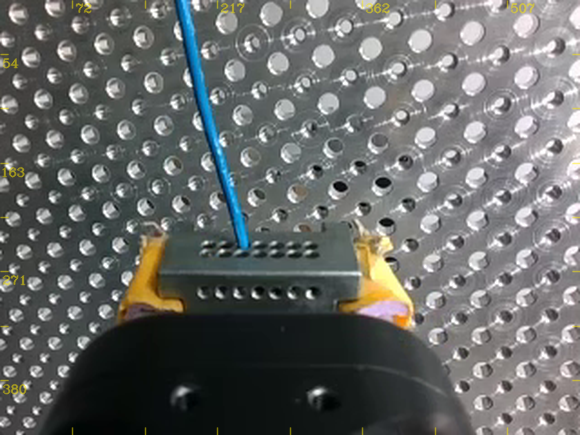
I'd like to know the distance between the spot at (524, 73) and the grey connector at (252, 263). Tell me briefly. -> Around 6.5 inches, point to point.
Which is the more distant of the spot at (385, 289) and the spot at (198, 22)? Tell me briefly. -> The spot at (198, 22) lies farther out.
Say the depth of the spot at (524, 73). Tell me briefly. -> It's about 9.0 inches away.
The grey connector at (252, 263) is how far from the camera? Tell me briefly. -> Estimated at 4.7 inches.
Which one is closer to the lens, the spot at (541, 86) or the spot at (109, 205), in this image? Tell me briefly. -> That would be the spot at (541, 86).
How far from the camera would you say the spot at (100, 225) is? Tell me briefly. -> I'd say 11.4 inches.
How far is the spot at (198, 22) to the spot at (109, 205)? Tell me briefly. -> approx 4.2 inches
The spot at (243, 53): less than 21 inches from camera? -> Yes
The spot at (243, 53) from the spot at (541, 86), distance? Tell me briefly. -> The distance is about 4.9 inches.
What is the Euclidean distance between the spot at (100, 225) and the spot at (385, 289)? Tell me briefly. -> I'd say 8.1 inches.
